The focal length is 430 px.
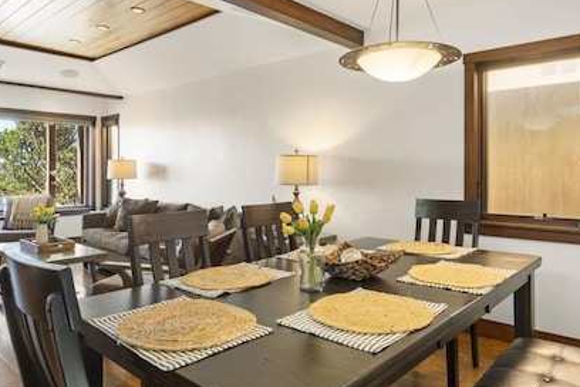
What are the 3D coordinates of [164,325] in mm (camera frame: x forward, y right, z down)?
(1297, -375, 390)

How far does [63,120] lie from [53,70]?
104 centimetres

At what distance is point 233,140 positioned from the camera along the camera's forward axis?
5126mm

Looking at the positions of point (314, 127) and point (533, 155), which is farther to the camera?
point (314, 127)

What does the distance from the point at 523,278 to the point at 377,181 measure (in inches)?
73.4

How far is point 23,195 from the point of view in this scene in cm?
599

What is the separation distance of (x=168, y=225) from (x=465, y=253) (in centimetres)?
159

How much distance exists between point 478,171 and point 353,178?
113cm

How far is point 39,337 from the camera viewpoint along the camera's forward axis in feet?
3.31

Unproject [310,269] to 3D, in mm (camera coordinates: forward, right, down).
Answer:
(1709, 83, 298)

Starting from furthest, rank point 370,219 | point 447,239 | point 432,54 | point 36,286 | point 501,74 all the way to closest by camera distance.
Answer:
point 370,219 → point 501,74 → point 447,239 → point 432,54 → point 36,286

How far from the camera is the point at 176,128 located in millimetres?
5938

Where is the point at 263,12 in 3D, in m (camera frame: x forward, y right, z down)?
(2.99, -0.19, -1.30)

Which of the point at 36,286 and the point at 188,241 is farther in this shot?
the point at 188,241

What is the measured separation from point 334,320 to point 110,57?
18.4ft

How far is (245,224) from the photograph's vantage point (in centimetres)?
243

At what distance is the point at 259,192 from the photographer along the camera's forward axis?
16.0ft

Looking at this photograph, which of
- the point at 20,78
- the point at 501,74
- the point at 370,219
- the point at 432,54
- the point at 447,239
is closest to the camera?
the point at 432,54

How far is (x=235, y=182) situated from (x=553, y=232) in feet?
11.0

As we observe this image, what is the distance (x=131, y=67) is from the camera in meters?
5.85

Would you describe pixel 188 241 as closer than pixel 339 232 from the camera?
Yes

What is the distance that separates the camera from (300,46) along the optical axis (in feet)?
13.9

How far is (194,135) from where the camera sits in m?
5.68
